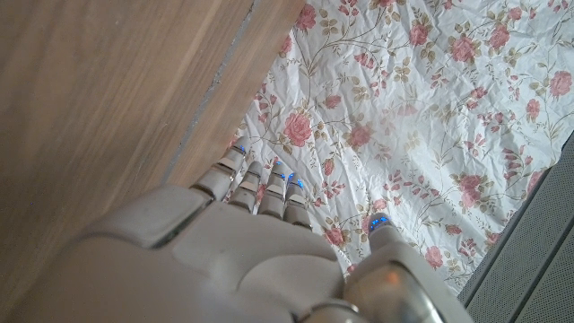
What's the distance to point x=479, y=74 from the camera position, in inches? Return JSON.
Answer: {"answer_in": 20.8}
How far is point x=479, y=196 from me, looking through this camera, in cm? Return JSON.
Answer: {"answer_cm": 59.2}
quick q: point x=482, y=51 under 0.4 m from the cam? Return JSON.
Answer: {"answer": false}
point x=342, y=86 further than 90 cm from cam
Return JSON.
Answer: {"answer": false}
